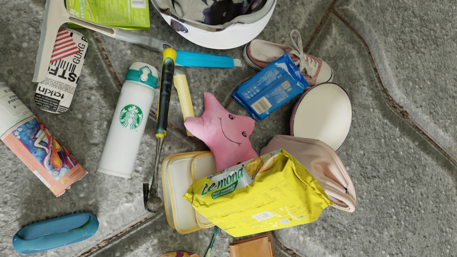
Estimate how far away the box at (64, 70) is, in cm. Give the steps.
Edges: (75, 30), (48, 112)
True span across the view ≈ 16.1 cm
Span in the image = √((75 - 48)² + (112 - 30)²) = 86 px
Focal length ≈ 330 px
Depth = focal length · true span / span in the image = 330 · 16.1 / 86 = 61.8 cm
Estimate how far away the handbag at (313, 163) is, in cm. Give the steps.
Edges: (263, 147), (354, 210)
True span across the view ≈ 24.8 cm
Span in the image = √((354 - 263)² + (210 - 147)²) = 111 px
Depth = focal length · true span / span in the image = 330 · 24.8 / 111 = 73.7 cm
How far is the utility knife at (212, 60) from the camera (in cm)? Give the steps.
Edges: (175, 59), (241, 64)
True span across the view ≈ 15.0 cm
Span in the image = √((241 - 175)² + (64 - 59)²) = 66 px
Depth = focal length · true span / span in the image = 330 · 15.0 / 66 = 75.0 cm
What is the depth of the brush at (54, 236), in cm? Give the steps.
Edges: (12, 244), (98, 222)
True span across the view ≈ 16.2 cm
Span in the image = √((98 - 12)² + (244 - 222)²) = 89 px
Depth = focal length · true span / span in the image = 330 · 16.2 / 89 = 60.1 cm
